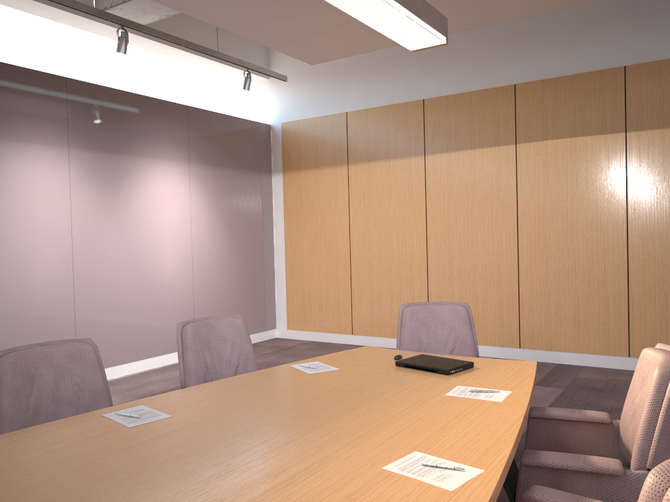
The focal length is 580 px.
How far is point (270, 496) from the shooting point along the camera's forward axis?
1482mm

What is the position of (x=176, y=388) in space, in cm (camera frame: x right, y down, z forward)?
(-152, 132, 557)

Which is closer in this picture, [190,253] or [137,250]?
[137,250]

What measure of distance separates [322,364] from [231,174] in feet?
16.4

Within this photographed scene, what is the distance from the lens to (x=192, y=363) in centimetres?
321

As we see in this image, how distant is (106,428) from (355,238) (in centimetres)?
563

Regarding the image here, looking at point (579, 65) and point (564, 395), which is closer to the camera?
point (564, 395)

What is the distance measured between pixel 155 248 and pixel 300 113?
2814mm

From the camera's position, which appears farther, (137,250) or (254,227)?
(254,227)

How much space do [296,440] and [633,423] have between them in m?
1.35

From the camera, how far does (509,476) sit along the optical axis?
2826 millimetres

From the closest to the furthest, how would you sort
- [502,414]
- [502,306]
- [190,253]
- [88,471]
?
[88,471] < [502,414] < [502,306] < [190,253]

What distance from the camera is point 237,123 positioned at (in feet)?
25.1

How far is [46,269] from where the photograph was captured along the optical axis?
546 cm

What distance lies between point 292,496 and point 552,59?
5.88 meters

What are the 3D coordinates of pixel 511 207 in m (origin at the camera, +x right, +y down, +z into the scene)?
(1.95, -0.48, 6.42)

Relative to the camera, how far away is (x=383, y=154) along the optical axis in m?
7.27

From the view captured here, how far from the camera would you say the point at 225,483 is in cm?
157

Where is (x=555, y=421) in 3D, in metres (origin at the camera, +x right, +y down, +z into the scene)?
(0.97, 0.75, 2.55)

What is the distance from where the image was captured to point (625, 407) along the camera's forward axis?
2377mm

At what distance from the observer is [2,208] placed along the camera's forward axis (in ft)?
16.8

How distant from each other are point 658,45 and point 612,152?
107 cm

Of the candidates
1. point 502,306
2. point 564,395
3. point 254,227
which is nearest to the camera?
point 564,395
